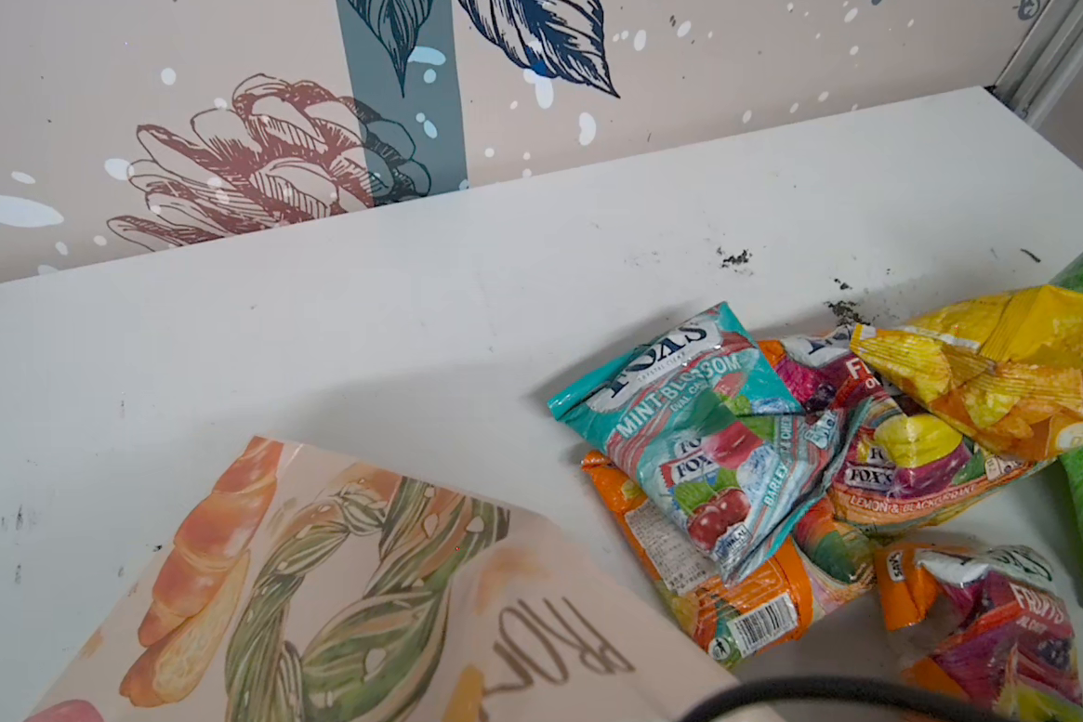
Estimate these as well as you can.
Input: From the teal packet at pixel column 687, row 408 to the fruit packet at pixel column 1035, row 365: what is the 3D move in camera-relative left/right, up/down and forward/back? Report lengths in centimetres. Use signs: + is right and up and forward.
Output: (15.9, 2.1, -4.8)
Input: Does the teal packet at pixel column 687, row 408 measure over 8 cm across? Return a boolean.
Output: true
